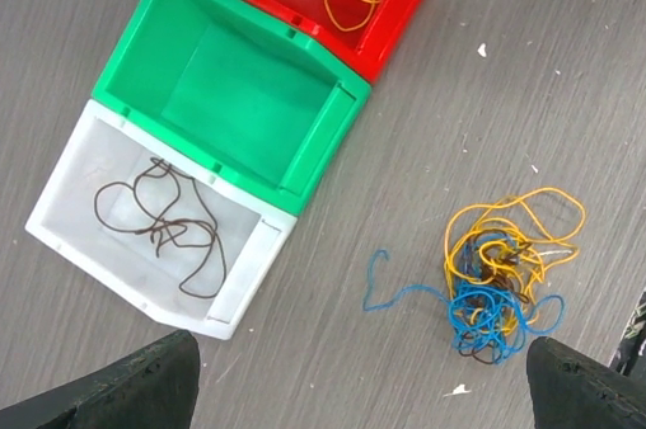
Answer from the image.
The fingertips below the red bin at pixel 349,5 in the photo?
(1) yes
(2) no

(1)

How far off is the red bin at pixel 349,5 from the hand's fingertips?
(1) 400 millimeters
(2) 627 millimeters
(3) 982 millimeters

(1)

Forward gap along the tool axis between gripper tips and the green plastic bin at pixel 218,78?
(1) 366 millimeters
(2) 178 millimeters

(1)

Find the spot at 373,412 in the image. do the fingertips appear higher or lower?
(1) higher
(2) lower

(1)

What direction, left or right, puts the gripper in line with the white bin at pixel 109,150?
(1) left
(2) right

(1)

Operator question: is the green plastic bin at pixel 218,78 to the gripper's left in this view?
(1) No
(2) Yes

(2)

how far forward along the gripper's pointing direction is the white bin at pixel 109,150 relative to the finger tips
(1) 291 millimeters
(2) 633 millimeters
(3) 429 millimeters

(1)

